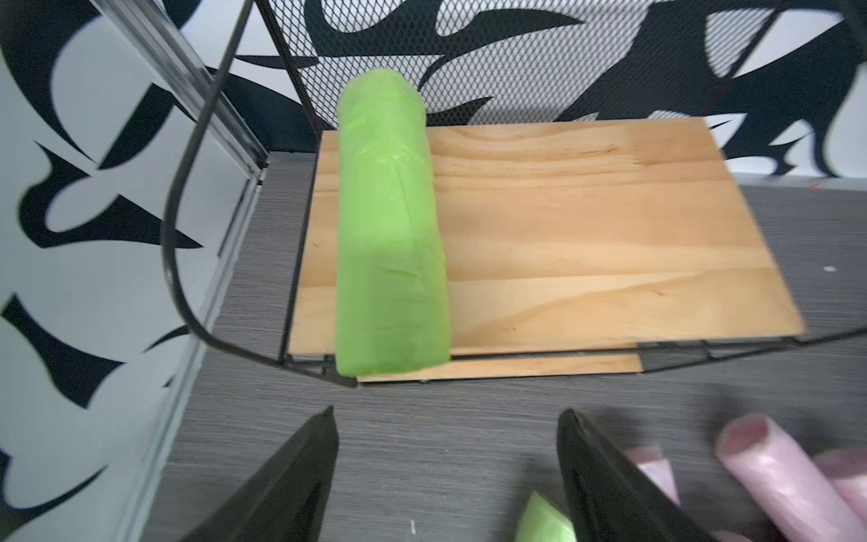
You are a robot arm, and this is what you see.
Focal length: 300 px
I need to line up with the green roll at 393,290. How far sideways? Use cm.
Left: 2.1 centimeters.
What is the forward (approach-axis) distance from the jaw tips to the green roll at 393,290? Use cm.
Around 4.9 centimeters.
Given the wrist camera frame, should the end effector be moved up or down to point directly at the green roll at 393,290?
Up.
How much more must the gripper move forward for its fingers to be level with the labelled pink roll at 760,452? Use cm.
Around 9.1 centimeters.
Where does the labelled pink roll at 760,452 sit laterally compared with the fingertips? Use cm.
Right: 25.9 centimeters.
